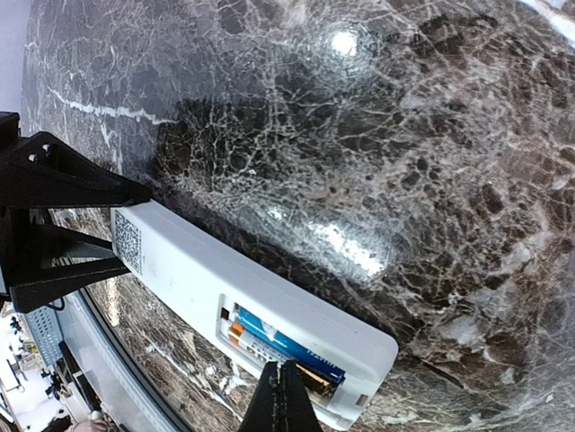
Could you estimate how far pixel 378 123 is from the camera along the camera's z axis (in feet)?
0.258

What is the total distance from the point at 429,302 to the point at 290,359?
0.047m

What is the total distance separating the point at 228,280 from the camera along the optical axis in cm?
10.3

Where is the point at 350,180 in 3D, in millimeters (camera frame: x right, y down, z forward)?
(21, -11, 88)

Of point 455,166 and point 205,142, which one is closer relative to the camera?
point 455,166

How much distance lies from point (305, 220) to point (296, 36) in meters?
0.060

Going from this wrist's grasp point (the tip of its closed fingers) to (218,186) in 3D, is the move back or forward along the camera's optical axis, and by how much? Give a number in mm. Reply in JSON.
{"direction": "forward", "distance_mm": 29}

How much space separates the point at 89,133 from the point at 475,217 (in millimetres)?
243

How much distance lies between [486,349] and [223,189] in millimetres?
110

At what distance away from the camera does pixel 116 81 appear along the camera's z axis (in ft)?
0.519

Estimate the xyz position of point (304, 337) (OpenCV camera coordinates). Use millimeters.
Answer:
(7, 35, 86)

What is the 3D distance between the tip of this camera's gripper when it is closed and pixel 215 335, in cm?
3.3

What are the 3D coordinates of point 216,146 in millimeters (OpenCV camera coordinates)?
(-24, -28, 117)

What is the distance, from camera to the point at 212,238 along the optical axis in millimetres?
123

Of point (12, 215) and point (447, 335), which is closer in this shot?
point (447, 335)

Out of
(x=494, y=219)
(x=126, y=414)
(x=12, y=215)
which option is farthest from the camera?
(x=126, y=414)

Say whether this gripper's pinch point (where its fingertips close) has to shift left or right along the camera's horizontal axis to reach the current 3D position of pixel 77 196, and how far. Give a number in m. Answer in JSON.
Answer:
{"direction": "left", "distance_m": 0.092}

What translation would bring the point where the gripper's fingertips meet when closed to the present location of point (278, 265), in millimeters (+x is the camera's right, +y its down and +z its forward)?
(0, -34, 20)

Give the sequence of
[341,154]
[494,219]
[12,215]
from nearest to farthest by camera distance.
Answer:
[494,219] → [341,154] → [12,215]

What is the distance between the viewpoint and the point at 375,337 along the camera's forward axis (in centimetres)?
8.6

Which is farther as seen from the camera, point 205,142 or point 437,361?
point 205,142

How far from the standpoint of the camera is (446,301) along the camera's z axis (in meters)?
0.078

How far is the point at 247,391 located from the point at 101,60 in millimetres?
228

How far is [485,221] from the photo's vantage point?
6.7 cm

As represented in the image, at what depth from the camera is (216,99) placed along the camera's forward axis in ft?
0.366

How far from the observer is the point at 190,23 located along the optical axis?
0.363ft

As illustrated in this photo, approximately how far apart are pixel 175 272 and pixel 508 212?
0.382 ft
